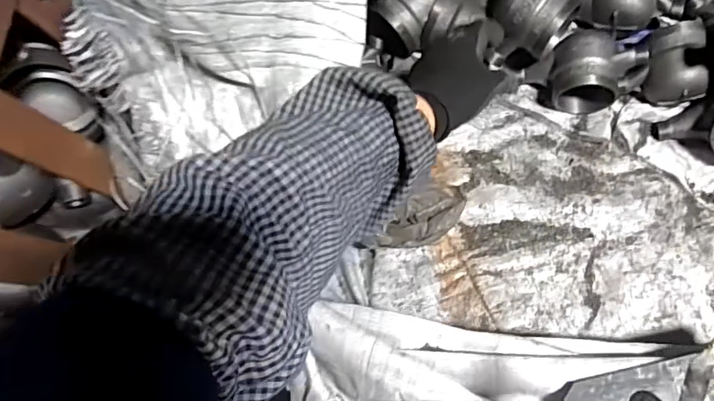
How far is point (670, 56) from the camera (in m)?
0.58
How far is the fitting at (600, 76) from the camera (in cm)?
62.9
